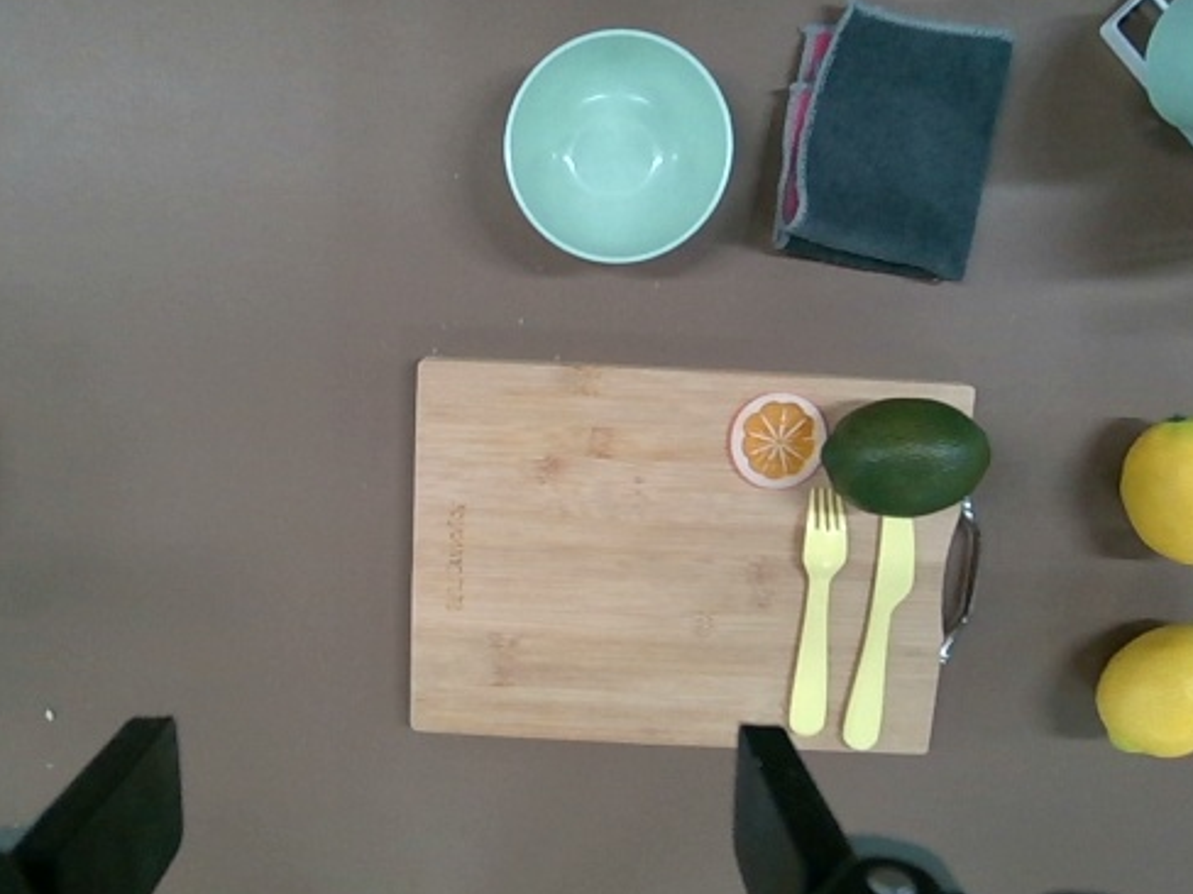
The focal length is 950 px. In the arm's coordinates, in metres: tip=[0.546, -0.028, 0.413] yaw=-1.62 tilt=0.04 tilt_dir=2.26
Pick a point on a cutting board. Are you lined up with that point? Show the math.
Cutting board: pixel (607, 582)
Spot straight below the gripper: (525, 404)
Gap right in the image ≈ 0.049 m
Gap up in the image ≈ -0.111 m
Image right, in the arm's axes = (cos(yaw), sin(yaw)) = (cos(-1.62), sin(-1.62)) = (-0.049, -0.999)
Image up, in the arm's axes = (-sin(yaw), cos(yaw)) = (0.999, -0.049)
Move = gap right * image right + gap up * image up = 0.049 * (-0.049, -0.999) + (-0.111) * (0.999, -0.049) = (-0.113, -0.044) m
New position = tip + move = (0.546, -0.028) + (-0.113, -0.044) = (0.433, -0.072) m
Distance to move = sqrt((-0.113)^2 + (-0.044)^2) = 0.121 m
Lined up (within 0.02 m)? 0.121 >= 0.02, so no
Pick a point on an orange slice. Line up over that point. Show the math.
Orange slice: pixel (776, 433)
Spot straight below the gripper: (525, 404)
Gap right in the image ≈ 0.147 m
Gap up in the image ≈ -0.018 m
Image right, in the arm's axes = (cos(yaw), sin(yaw)) = (cos(-1.62), sin(-1.62)) = (-0.049, -0.999)
Image up, in the arm's axes = (-sin(yaw), cos(yaw)) = (0.999, -0.049)
Move = gap right * image right + gap up * image up = 0.147 * (-0.049, -0.999) + (-0.018) * (0.999, -0.049) = (-0.025, -0.146) m
New position = tip + move = (0.546, -0.028) + (-0.025, -0.146) = (0.521, -0.174) m
Distance to move = sqrt((-0.025)^2 + (-0.146)^2) = 0.148 m
Already lined up (within 0.02 m)? 0.148 >= 0.02, so no
